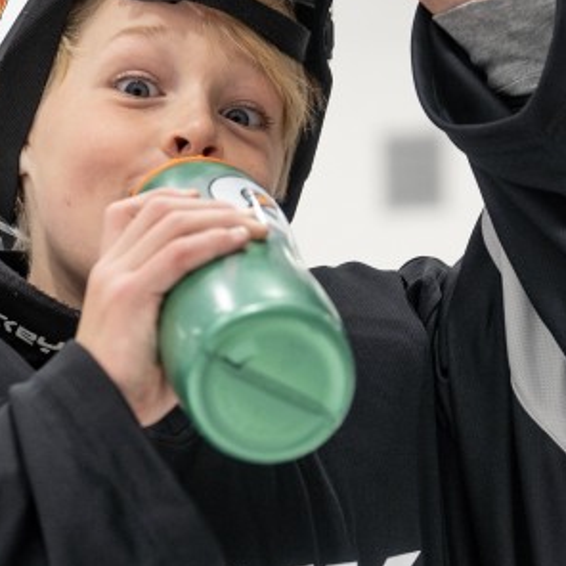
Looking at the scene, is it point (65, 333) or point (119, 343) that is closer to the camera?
point (119, 343)

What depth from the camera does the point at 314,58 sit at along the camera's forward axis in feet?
3.62

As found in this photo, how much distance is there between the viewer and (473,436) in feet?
3.40

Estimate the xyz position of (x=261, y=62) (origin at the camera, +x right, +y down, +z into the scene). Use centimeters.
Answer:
(-1, -12, 104)

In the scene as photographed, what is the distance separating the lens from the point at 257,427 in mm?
774

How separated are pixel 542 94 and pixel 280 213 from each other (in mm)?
134

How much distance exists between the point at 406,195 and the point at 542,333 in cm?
998

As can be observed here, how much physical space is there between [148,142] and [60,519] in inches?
11.0

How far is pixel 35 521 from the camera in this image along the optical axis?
0.78 m

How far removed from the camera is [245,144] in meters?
1.02

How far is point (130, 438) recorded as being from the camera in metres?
0.78

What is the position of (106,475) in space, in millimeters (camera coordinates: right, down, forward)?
(-72, 78, 775)

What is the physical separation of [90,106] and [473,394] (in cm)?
26

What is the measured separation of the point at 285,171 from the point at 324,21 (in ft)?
0.29

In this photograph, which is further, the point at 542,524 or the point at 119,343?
the point at 542,524

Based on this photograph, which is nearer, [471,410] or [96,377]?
[96,377]

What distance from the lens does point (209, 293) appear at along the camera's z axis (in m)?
0.78

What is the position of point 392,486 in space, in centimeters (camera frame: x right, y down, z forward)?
(6, 11, 102)

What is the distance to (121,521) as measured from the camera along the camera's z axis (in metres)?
0.78

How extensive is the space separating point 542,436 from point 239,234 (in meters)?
0.28

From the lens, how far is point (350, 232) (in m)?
11.0
